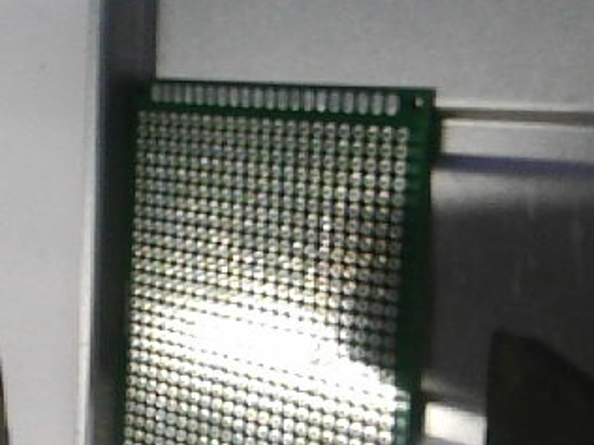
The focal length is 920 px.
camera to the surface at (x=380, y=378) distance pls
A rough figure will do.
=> I'd say 6 inches.
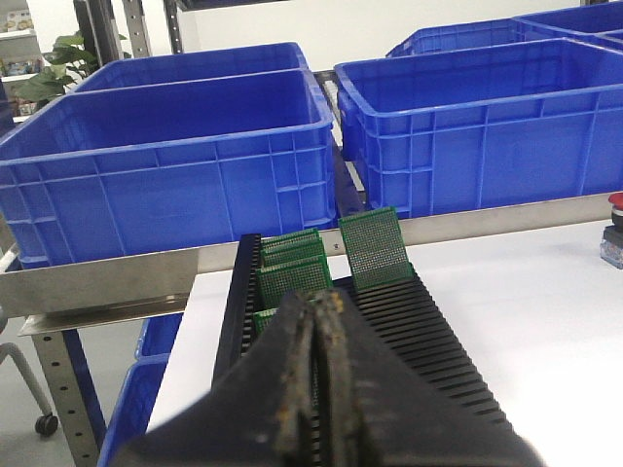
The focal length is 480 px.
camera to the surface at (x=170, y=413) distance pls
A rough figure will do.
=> I'd say 15 inches.
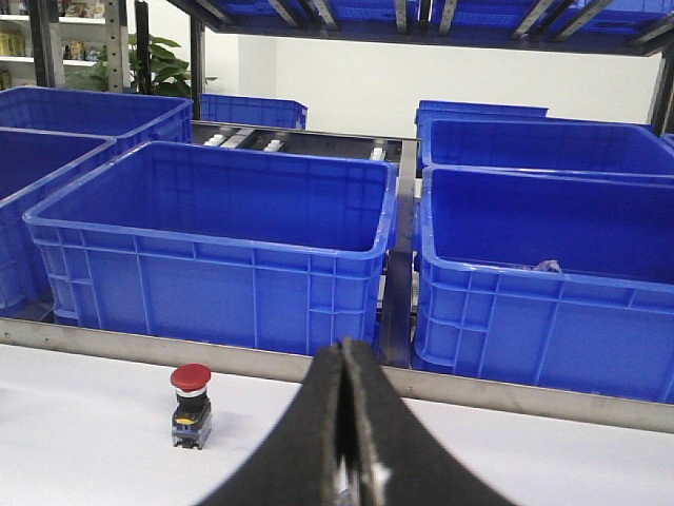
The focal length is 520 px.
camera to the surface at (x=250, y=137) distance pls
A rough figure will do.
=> I'd say 56 inches.
